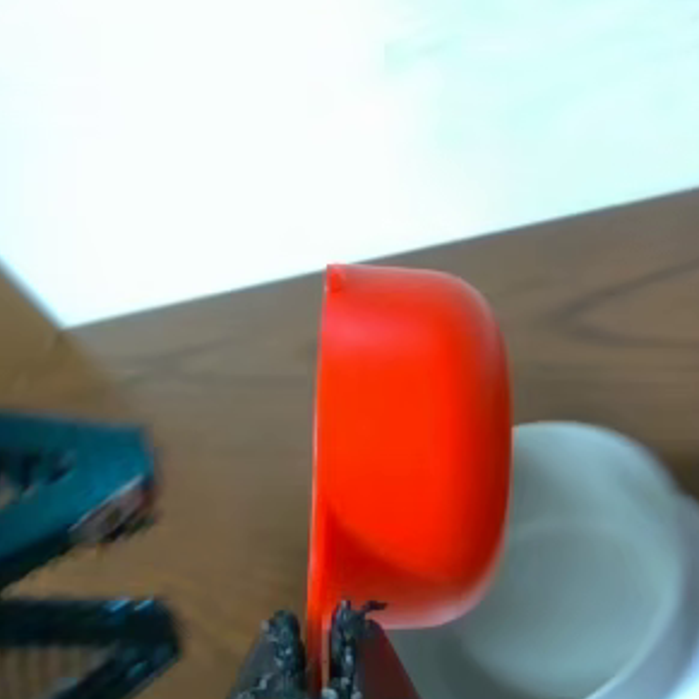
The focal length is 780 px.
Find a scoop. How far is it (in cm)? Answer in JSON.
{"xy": [411, 414], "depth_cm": 10.4}
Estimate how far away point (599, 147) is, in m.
0.485
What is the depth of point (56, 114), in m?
0.700
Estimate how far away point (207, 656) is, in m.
0.440
